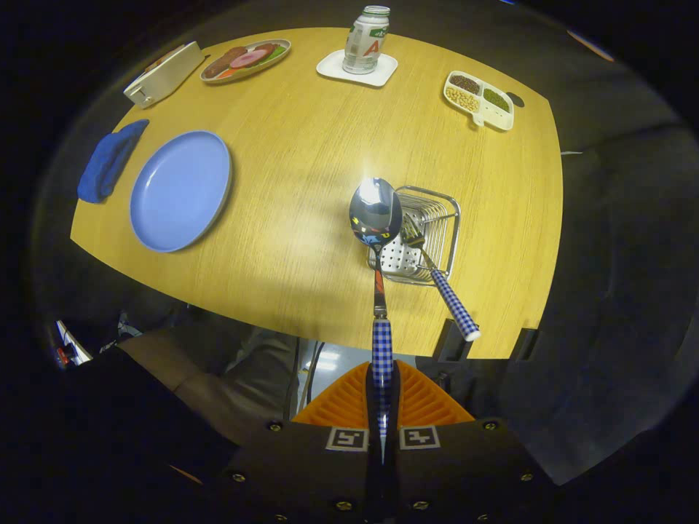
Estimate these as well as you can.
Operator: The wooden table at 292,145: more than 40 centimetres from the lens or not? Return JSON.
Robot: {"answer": false}
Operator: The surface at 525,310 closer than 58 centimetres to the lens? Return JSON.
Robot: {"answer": true}
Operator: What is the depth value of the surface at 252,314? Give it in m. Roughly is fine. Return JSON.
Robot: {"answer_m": 0.30}
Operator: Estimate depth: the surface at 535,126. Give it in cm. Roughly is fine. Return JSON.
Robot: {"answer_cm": 31}
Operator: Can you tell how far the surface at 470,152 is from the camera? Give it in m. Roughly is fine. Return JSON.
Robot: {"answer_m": 0.31}
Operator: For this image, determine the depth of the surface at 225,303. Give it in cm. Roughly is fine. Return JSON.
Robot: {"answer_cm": 30}
